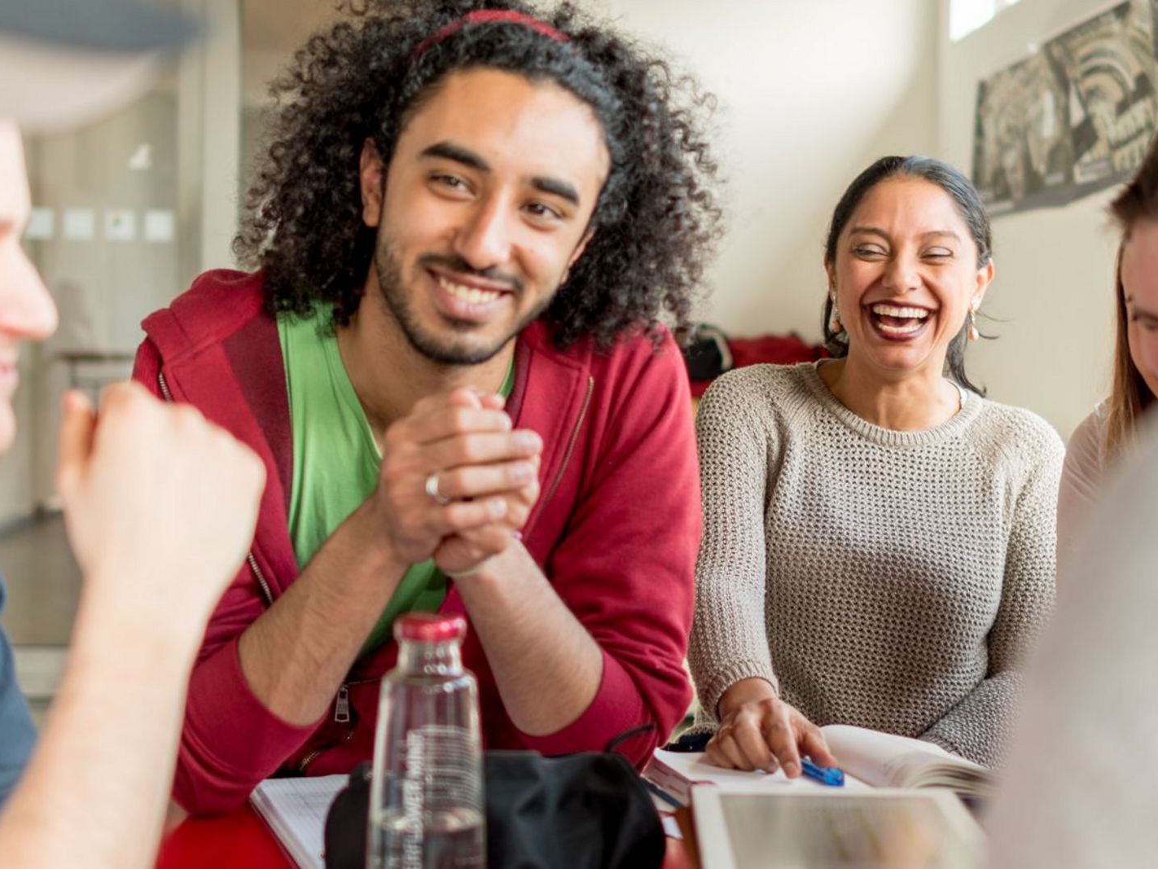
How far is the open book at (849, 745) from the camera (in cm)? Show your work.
Opposite edges: (648, 762), (990, 771)
Real size ≈ 26.9 cm
Size in pixels = √((990 - 648)² + (771 - 762)²) = 342 px
Focal length ≈ 1480 px
Depth = focal length × real size / size in pixels = 1480 × 26.9 / 342 = 116.4 cm
